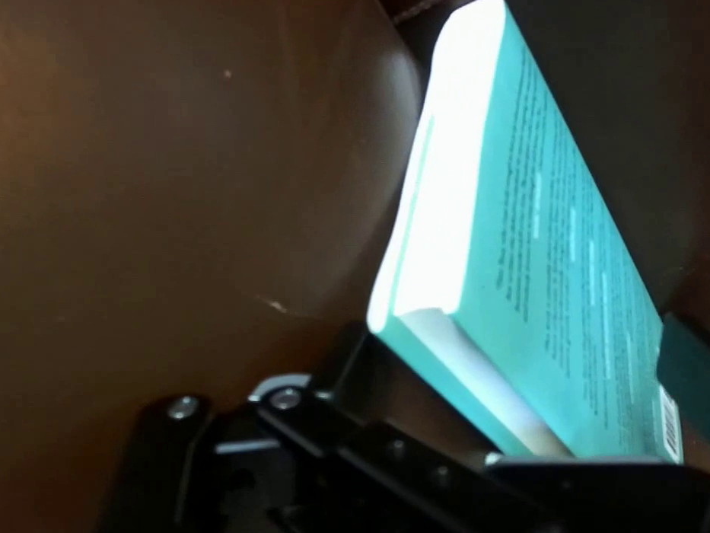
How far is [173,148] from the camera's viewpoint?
12.4cm

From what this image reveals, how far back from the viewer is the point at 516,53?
8.18 inches

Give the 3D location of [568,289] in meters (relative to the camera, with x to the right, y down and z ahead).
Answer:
(0.078, 0.009, 0.198)

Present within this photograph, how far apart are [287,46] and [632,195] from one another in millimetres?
213

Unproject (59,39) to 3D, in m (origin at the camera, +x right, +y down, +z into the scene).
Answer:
(-0.057, -0.044, 0.114)

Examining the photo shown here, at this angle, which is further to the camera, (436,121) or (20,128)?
(436,121)

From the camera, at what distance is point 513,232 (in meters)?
0.170

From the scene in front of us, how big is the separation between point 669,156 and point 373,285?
18.3 cm

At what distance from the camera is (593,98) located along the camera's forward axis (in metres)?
0.246

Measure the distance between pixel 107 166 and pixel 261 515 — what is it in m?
0.077

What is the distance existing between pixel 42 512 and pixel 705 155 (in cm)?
27.8

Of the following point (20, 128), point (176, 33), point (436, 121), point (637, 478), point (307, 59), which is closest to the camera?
point (637, 478)

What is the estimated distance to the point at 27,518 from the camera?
10.2 centimetres

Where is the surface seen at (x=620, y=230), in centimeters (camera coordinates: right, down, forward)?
(15.1, -2.1, 30.6)

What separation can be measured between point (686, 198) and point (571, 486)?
24.0cm

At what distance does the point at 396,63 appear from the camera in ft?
0.655

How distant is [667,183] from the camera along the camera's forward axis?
0.269 m

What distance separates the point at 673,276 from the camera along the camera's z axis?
322 millimetres

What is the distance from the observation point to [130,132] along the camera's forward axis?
120 mm

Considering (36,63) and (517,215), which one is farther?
(517,215)

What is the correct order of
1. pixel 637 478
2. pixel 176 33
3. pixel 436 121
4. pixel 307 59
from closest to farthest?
1. pixel 637 478
2. pixel 176 33
3. pixel 307 59
4. pixel 436 121
